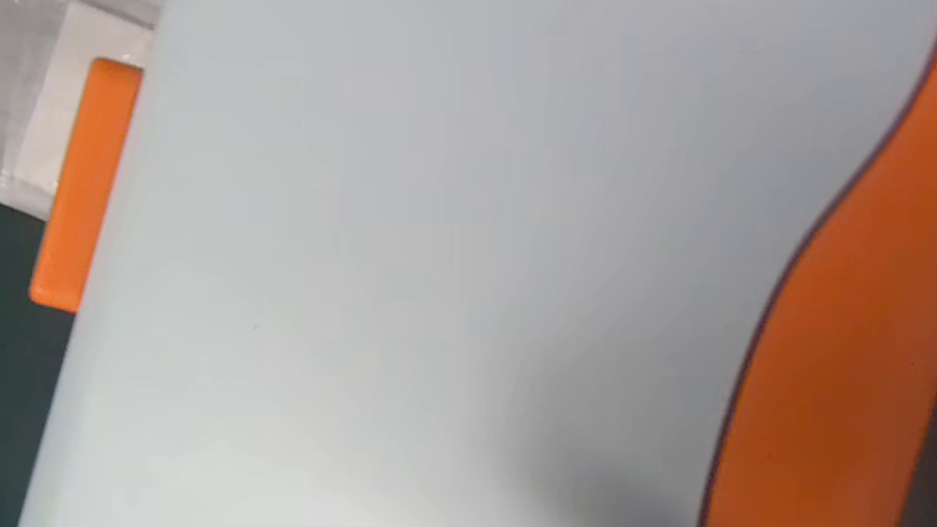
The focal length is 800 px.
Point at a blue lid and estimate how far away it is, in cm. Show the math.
Pixel: (462, 159)
Edge pixels: (110, 200), (922, 437)
Size in the image = sqrt((922 - 110)^2 + (437 - 200)^2) = 846 px
Real size: about 14.9 cm
Distance from the camera = focal length * real size / size in the image = 800 * 14.9 / 846 = 14.1 cm
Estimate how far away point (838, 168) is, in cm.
12.5
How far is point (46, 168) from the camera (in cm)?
33.3
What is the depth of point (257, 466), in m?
0.14
